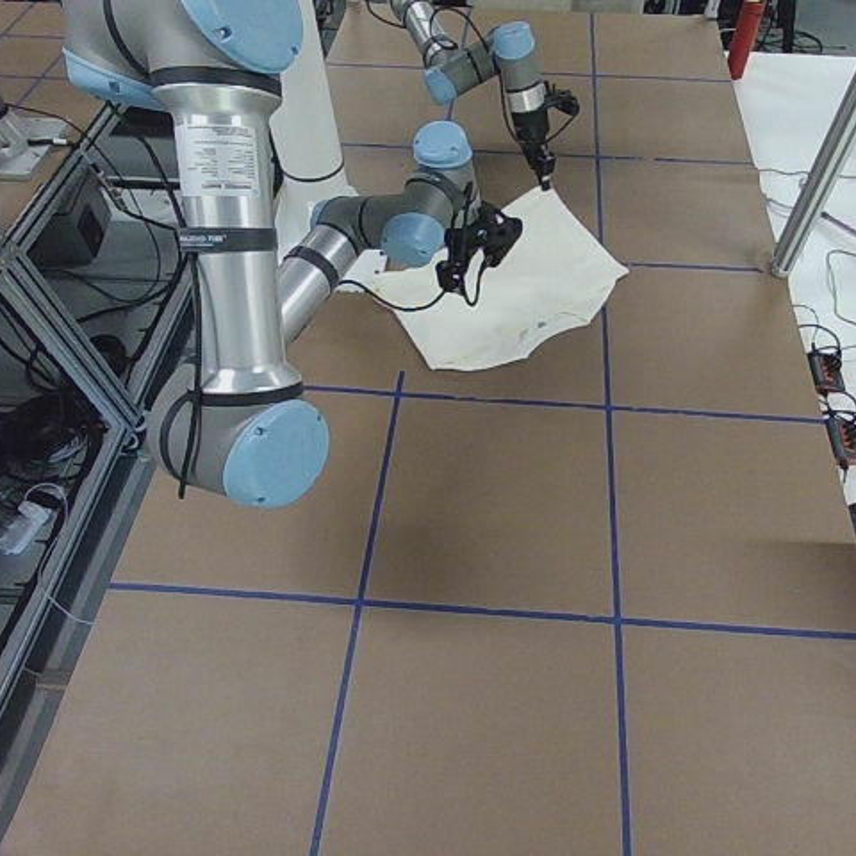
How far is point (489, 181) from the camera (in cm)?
162.8
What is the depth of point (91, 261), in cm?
248.0
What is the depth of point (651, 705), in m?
0.936
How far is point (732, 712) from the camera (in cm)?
93.2
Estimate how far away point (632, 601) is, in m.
1.023
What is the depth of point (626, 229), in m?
1.529
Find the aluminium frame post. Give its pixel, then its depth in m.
(849, 134), 1.156 m
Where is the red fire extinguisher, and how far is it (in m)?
(746, 32), 2.007 m
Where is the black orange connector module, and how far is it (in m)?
(826, 364), 1.377 m
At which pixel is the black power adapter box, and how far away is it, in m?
(68, 239), 2.431 m
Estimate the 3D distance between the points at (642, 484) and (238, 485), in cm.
71.3
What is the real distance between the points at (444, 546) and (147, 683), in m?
0.474
